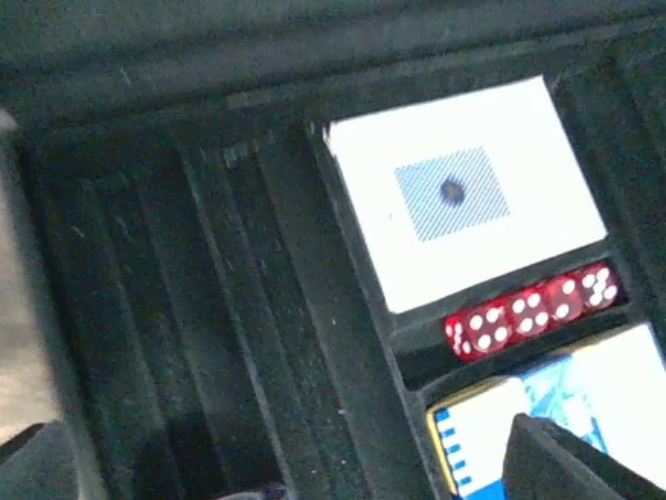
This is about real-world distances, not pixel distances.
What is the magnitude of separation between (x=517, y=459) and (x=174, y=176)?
0.460 feet

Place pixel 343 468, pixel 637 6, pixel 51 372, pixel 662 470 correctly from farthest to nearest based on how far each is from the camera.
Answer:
pixel 637 6, pixel 662 470, pixel 343 468, pixel 51 372

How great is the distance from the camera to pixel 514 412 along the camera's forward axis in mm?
197

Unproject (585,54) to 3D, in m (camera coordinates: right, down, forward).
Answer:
(0.100, -0.078, 0.243)

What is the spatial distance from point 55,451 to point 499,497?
0.15m

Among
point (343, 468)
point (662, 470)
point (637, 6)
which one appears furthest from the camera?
point (637, 6)

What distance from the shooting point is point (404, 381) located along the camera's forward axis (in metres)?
0.20

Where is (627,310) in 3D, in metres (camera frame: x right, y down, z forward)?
(0.107, 0.022, 0.227)

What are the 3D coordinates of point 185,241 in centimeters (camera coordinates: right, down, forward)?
(-4.8, -0.3, 19.1)

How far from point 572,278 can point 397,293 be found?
72 mm

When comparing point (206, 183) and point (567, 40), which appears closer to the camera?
point (206, 183)

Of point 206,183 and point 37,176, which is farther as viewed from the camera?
point 206,183

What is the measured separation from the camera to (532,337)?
8.48 inches

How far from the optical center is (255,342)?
190 mm

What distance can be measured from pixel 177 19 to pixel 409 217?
9.6cm

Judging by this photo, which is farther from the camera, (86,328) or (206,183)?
(206,183)

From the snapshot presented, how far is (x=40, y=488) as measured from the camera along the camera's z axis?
7.8 cm

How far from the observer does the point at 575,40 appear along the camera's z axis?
0.23 m

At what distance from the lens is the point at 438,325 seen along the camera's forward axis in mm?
214

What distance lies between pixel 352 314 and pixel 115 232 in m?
0.08

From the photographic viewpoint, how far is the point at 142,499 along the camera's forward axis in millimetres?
163

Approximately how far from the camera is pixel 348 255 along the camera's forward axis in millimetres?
197

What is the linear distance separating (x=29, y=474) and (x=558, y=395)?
172 millimetres
